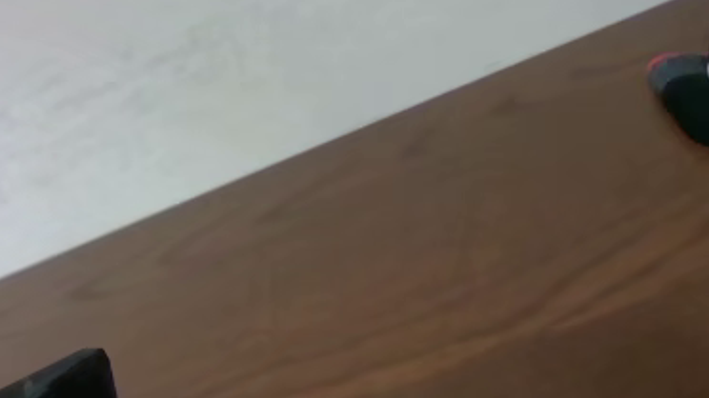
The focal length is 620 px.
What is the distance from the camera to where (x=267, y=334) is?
0.413 metres

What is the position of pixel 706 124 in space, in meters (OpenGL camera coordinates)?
(0.217, 0.046, -0.359)

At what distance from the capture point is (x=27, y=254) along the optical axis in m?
0.706

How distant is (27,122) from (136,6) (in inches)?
6.57

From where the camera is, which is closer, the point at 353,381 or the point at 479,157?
the point at 353,381

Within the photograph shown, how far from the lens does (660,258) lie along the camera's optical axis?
0.313 meters

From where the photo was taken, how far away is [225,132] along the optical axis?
62.4 cm

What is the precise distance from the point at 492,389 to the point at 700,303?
108 mm

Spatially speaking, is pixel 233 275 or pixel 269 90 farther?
pixel 269 90

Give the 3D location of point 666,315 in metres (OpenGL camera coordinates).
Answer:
(0.150, -0.056, -0.284)

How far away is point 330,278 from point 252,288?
6.8 cm

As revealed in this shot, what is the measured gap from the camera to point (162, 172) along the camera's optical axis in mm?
649

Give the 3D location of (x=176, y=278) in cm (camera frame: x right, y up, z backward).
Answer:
(-14.5, -6.6, -53.0)

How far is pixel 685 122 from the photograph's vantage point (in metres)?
0.377

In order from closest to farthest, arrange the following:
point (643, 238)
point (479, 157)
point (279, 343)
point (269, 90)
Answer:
point (643, 238) → point (279, 343) → point (479, 157) → point (269, 90)

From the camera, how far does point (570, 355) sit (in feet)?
0.956

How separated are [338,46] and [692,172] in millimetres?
335

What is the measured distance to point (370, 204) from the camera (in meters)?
0.490

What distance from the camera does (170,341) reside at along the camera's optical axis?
455 mm

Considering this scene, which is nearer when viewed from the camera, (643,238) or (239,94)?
(643,238)

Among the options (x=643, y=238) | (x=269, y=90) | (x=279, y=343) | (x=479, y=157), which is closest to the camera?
(x=643, y=238)

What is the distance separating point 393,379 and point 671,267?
0.514 feet

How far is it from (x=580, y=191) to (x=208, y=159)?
38.6 cm
